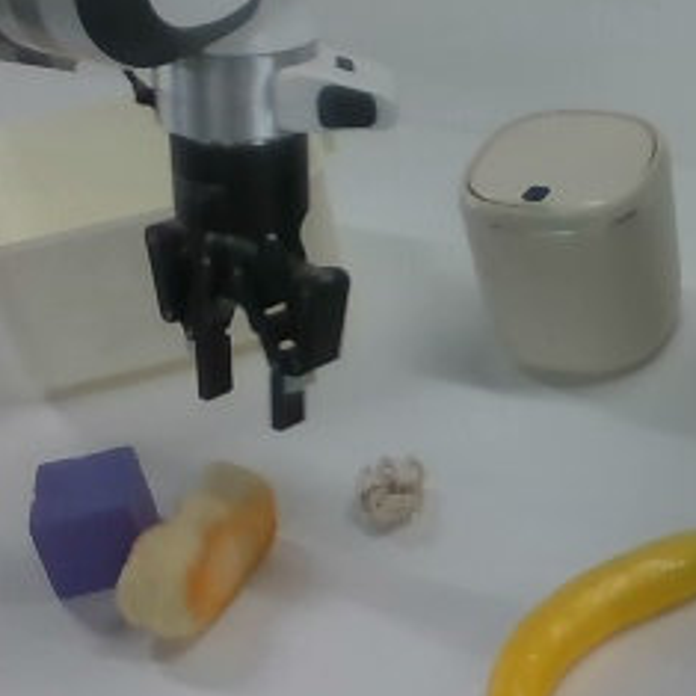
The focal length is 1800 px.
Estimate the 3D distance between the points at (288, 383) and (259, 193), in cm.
11.5
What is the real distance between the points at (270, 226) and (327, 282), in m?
0.043
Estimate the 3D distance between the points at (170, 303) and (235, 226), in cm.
10.6
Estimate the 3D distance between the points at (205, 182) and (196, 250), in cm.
7.2
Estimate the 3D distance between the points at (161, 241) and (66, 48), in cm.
19.8
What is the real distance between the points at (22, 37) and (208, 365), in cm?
25.4
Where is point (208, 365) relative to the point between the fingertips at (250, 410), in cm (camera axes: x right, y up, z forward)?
-2.5, 2.6, 0.2
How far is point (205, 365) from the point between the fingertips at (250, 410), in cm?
3.7
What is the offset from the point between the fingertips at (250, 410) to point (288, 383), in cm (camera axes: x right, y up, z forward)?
3.0, 1.8, -3.9
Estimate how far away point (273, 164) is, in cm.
96.7
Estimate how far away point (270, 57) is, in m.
0.938
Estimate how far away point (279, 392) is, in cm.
101.7
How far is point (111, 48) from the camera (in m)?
0.849
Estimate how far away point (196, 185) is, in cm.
96.5
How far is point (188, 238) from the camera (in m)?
1.024
